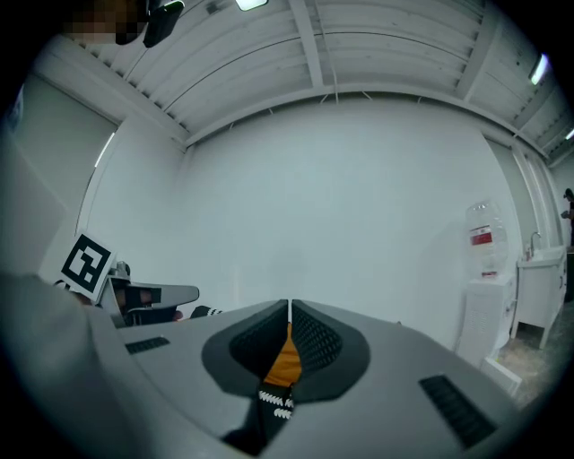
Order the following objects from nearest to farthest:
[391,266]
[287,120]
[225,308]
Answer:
[391,266]
[225,308]
[287,120]

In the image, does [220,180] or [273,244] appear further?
[220,180]

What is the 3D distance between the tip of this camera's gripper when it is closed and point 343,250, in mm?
837

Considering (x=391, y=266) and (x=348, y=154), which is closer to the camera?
(x=391, y=266)

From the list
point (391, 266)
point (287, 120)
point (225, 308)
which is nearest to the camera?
point (391, 266)

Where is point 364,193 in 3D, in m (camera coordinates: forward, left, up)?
(0.892, -0.556, 0.274)

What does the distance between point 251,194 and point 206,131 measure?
1.275 meters

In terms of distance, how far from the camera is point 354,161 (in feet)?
3.148

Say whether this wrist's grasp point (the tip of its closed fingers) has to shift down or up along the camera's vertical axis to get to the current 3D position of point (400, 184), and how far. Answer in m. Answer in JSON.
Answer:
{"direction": "up", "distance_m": 0.408}

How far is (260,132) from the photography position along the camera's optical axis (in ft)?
4.260

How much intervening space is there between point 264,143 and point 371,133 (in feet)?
3.449

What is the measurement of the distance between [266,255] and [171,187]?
5.265ft

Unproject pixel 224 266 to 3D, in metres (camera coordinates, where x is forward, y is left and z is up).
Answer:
(1.045, 0.527, -0.299)

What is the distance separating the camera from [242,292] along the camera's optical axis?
961mm

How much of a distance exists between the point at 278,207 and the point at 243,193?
380 millimetres

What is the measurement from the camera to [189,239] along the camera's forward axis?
121.6cm

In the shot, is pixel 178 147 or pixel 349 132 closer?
pixel 349 132

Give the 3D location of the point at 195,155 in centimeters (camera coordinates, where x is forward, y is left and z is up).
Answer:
(153.9, 130.9, 105.8)

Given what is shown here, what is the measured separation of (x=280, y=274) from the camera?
3.032 feet

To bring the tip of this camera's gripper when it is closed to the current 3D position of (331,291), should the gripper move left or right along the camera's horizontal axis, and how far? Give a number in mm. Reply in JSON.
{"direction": "right", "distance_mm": 289}

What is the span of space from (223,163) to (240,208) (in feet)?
2.154

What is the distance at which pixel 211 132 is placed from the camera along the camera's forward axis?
1421mm

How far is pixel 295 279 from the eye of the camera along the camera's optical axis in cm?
89.1

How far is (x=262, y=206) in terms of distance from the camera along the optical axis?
107.6 centimetres

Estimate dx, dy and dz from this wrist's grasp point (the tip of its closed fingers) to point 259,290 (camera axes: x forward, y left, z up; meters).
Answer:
(0.827, 0.202, -0.389)

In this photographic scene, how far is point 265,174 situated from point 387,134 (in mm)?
1208

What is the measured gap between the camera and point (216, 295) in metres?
1.011
